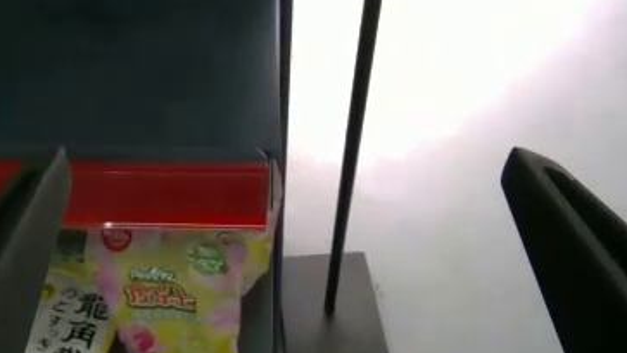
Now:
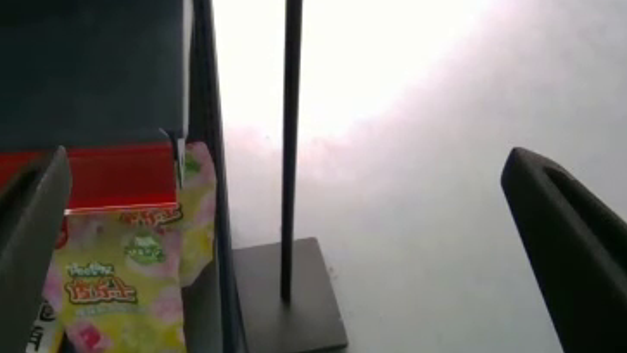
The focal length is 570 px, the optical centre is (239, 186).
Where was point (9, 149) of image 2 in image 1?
[102, 159]
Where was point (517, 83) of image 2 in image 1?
[584, 109]
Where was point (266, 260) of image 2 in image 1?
[314, 271]
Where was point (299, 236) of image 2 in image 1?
[349, 249]
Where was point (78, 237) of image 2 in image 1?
[142, 242]
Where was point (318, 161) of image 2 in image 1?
[371, 174]
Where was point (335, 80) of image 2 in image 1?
[393, 92]
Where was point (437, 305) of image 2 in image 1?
[486, 333]
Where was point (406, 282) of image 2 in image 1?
[455, 307]
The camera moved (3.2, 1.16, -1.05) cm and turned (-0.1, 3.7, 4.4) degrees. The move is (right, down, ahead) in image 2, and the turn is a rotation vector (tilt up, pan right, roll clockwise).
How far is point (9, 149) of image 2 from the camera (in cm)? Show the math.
Match in image 1: (102, 159)
Lens distortion: small
With the camera's turn undone = (102, 159) rotated by (0.1, -3.7, -4.4) degrees = (61, 170)
Shift in x = 61 - 9 = 52 px
Pixels from centre = 61 - 239 = -178 px
Depth = (focal length * move right - pixels from centre * move ahead) / shift = (570 * 3.2 - (-178) * (-1.05)) / 52 = (1824 - 186.9) / 52 = 1637.1 / 52 = 31.5 cm
